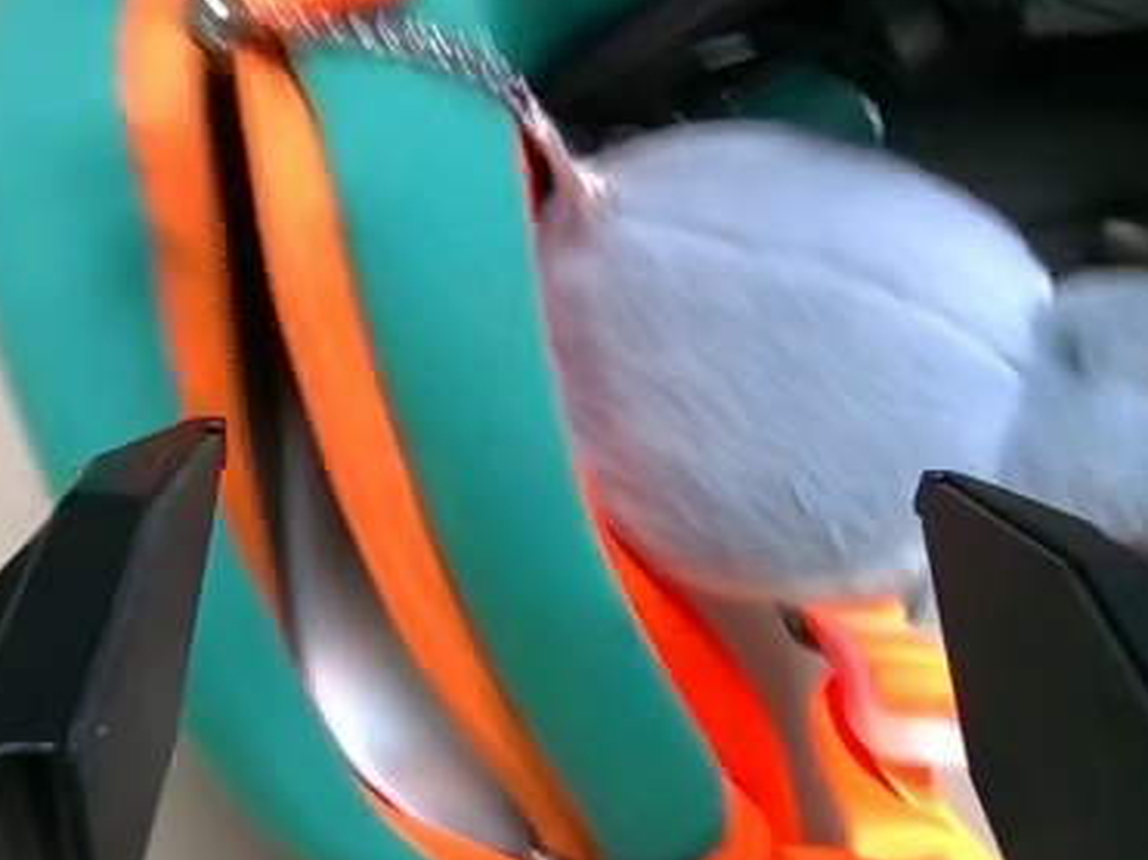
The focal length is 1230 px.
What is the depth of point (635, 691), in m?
0.17
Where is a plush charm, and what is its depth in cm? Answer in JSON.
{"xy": [793, 326], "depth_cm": 17.2}
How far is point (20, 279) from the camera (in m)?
0.16
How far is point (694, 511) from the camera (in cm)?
17.9
